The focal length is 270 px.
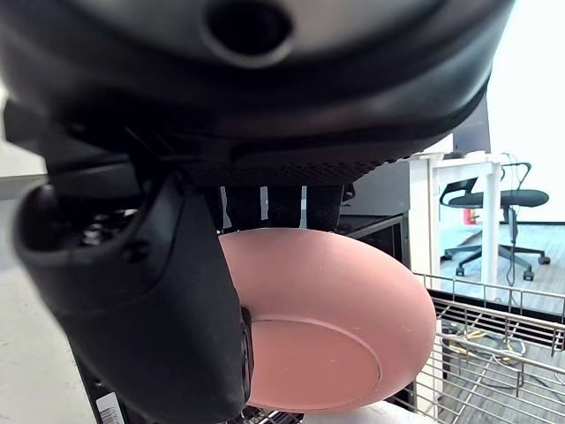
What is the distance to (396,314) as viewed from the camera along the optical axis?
0.121m

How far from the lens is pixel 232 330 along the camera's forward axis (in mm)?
75

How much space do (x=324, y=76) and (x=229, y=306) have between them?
6.0 cm

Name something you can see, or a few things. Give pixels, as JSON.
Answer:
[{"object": "pink plate", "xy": [327, 327]}]

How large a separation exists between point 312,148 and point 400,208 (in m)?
0.538

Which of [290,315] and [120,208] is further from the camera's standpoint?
[290,315]

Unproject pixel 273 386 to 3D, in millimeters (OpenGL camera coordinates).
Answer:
(-5, -94, -150)

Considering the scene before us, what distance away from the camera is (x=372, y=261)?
0.396 feet

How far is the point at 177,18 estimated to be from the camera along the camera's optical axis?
0.125 feet

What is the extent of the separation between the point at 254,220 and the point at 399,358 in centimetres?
9.8

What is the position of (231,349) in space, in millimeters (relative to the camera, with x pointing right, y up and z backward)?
(-14, -36, -74)

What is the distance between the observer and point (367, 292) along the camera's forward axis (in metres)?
0.115

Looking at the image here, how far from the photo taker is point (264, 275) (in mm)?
112

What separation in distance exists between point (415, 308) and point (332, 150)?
0.101 meters

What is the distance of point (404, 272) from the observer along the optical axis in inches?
5.10

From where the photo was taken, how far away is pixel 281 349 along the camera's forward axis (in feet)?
0.412

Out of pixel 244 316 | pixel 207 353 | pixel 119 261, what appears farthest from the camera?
pixel 244 316
